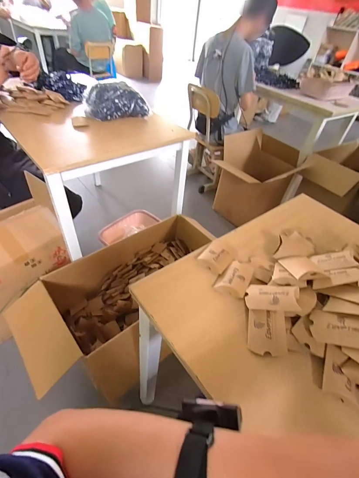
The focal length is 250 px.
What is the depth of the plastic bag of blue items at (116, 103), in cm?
101.0
